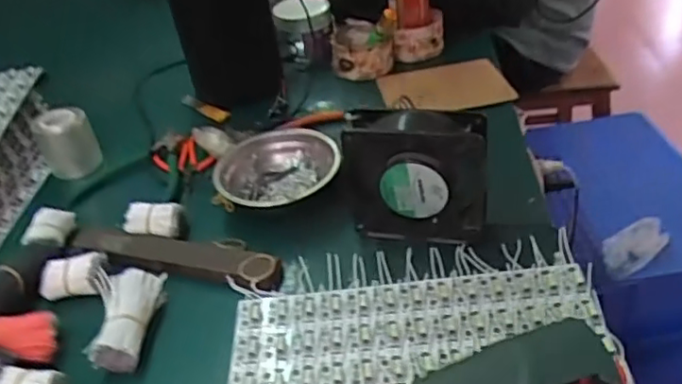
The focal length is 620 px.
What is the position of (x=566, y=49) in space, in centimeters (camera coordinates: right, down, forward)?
(47.5, -29.9, 128.0)

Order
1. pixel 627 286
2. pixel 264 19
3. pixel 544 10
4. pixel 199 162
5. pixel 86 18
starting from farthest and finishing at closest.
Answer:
pixel 86 18 > pixel 544 10 > pixel 627 286 > pixel 264 19 > pixel 199 162

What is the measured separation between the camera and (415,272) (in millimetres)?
535

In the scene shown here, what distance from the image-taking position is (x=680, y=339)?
99.5 centimetres

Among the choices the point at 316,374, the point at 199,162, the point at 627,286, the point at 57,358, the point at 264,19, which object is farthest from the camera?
the point at 627,286

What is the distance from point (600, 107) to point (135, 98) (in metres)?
0.979

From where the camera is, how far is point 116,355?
1.571ft

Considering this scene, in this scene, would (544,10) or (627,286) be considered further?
(544,10)

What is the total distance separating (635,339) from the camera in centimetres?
99.0

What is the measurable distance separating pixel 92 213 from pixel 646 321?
0.834 m

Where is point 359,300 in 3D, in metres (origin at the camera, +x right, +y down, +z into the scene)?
(0.016, 0.091, 0.519)

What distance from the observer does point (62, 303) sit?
0.568 meters

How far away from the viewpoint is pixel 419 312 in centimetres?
50.2

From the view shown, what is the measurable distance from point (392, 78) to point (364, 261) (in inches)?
14.16

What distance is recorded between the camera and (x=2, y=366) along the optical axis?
1.586 feet

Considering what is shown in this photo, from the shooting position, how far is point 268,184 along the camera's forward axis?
66.6 centimetres

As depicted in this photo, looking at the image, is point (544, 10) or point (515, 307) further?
point (544, 10)

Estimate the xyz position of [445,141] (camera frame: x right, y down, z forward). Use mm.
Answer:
(84, -41, 494)

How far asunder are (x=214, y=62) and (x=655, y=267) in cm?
72.3

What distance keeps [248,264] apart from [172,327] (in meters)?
0.083

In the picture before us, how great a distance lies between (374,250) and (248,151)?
0.683 ft

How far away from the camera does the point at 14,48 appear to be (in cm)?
141.8

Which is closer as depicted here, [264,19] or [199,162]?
[199,162]
